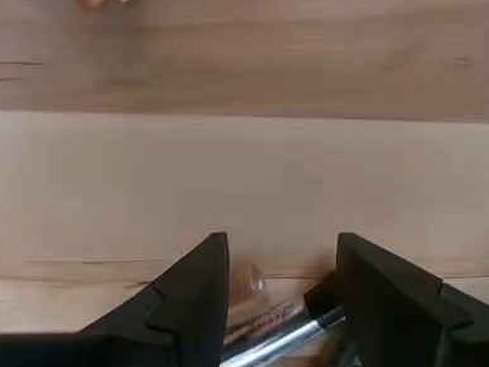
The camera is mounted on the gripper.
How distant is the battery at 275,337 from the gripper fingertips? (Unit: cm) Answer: 3 centimeters
